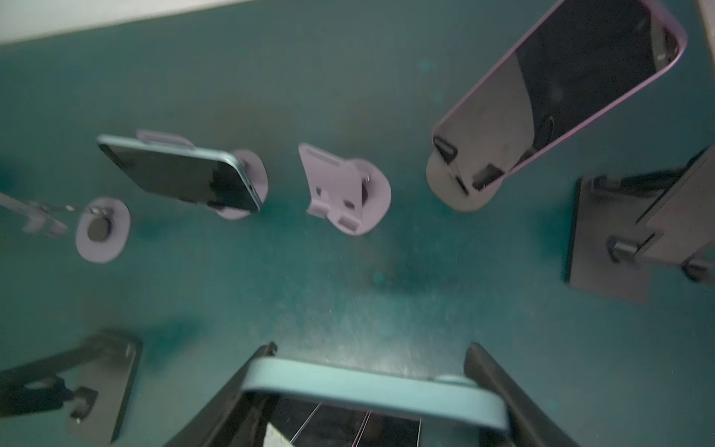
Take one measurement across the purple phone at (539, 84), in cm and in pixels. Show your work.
Real size ≈ 7.2 cm
Edges: (512, 47), (574, 132)
Size in the image = √((574 − 512)² + (132 − 47)²) = 105 px
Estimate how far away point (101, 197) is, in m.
0.357
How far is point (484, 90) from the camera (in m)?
0.203
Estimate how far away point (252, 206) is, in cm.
26.0
